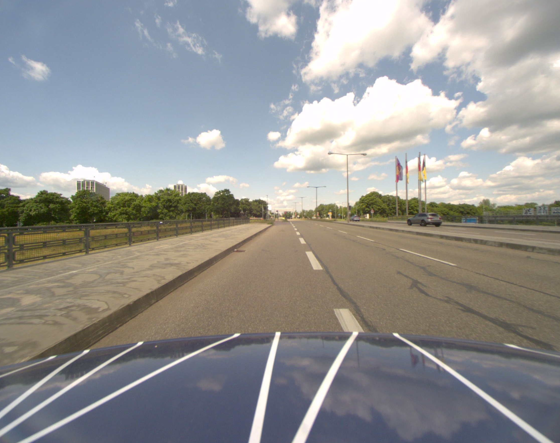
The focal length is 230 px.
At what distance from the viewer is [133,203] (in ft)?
241

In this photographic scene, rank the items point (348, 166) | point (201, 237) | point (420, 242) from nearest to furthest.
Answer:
1. point (420, 242)
2. point (201, 237)
3. point (348, 166)

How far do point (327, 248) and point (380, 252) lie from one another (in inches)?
97.0

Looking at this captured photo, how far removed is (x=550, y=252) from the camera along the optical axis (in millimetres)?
7267

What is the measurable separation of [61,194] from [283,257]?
100229 mm

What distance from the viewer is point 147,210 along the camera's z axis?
73.7 meters

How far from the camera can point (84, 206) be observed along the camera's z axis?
233 feet

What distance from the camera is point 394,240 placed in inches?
527

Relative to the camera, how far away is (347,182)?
110 feet

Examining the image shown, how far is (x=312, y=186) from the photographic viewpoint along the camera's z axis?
68546mm

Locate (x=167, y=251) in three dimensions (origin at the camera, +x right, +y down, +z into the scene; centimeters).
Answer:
(-470, 125, 959)

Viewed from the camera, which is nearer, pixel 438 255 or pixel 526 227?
pixel 438 255

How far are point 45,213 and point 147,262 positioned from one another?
9567 centimetres

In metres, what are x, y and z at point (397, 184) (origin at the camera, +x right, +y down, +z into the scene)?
(36.00, -11.34, 70.29)

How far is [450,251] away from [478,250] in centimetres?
93

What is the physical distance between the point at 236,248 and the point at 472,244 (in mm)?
10583

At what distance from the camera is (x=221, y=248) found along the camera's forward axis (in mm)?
10556

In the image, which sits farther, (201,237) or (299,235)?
(299,235)

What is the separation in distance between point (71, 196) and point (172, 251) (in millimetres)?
88561

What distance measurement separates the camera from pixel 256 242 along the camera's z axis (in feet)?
47.6

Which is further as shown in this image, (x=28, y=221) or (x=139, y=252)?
(x=28, y=221)

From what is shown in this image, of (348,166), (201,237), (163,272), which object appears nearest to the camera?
(163,272)

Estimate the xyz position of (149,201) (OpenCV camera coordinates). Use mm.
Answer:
(-42273, -6624, 73797)
